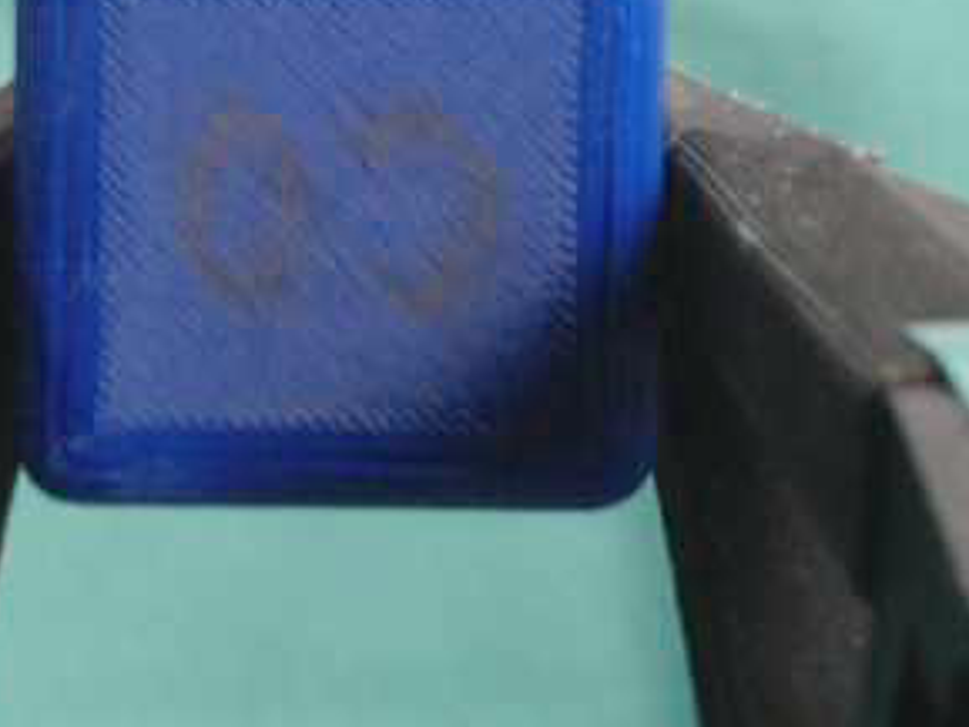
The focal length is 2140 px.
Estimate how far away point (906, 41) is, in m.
0.606
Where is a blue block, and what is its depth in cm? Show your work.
Position in the image: (340, 128)
Opposite edges: (19, 192), (660, 198)
Size in pixels = sqrt((660 - 19)**2 + (198 - 192)**2) = 641 px
True size ~ 4.2 cm
Distance from the camera = focal length * true size / size in pixels = 2140 * 4.2 / 641 = 14.0 cm
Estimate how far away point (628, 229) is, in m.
0.140
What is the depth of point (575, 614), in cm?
47.5
